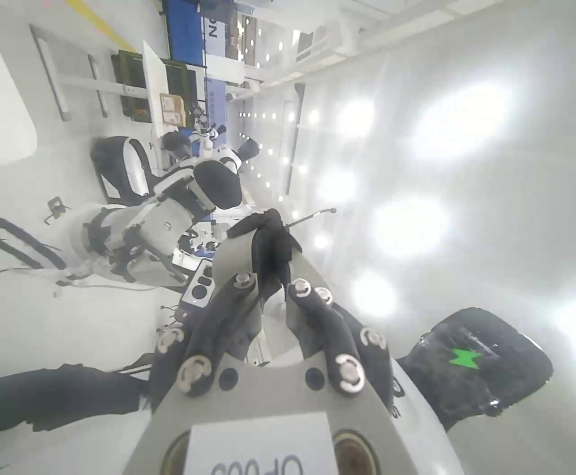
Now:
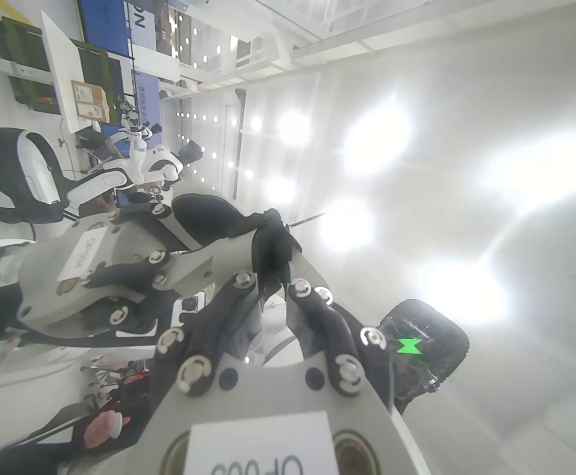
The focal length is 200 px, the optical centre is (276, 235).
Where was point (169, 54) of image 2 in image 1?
[236, 58]
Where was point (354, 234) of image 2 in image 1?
[418, 235]
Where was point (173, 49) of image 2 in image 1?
[240, 53]
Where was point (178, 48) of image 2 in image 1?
[244, 51]
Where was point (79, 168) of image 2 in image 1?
[162, 167]
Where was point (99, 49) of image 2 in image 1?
[180, 63]
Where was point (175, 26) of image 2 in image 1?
[242, 30]
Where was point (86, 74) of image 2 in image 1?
[170, 87]
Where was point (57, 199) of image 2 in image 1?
[147, 191]
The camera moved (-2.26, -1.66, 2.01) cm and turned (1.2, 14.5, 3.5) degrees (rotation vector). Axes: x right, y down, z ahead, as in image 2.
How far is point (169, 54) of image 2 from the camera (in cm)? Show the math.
Match in image 1: (236, 58)
Lens distortion: small
With the camera's turn undone = (236, 58) rotated by (-1.2, -14.5, -3.5) degrees = (169, 54)
Disparity in x = 169 - 169 = 0 px, too small to triangulate
Estimated depth ≈ 508.1 cm
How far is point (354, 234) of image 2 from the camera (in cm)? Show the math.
Match in image 1: (418, 235)
Lens distortion: small
With the camera's turn undone = (418, 235) rotated by (-1.2, -14.5, -3.5) degrees = (352, 233)
Disparity in x = 352 - 354 = -2 px, too small to triangulate
Estimated depth ≈ 440.2 cm
